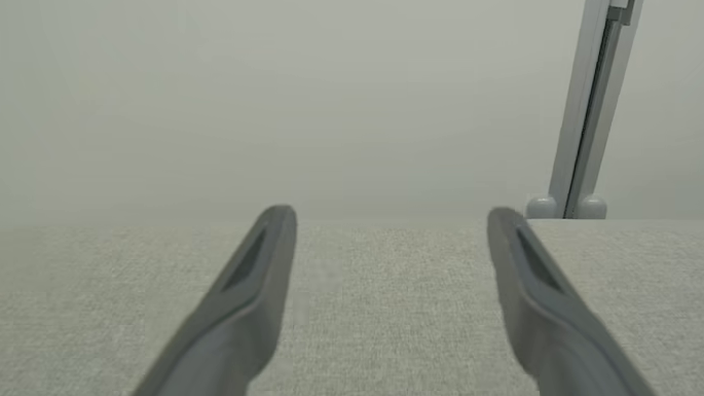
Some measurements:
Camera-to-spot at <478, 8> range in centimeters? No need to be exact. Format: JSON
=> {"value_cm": 56}
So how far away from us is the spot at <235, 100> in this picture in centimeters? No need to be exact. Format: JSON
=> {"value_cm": 63}
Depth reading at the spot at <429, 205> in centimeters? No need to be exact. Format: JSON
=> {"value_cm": 69}
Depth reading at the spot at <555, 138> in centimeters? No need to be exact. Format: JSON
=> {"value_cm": 63}
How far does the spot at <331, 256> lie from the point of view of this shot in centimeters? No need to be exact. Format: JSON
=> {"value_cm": 33}
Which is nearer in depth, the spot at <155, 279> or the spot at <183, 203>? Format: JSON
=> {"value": "spot at <155, 279>"}
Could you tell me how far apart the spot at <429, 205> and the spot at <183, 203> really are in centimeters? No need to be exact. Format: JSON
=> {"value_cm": 33}
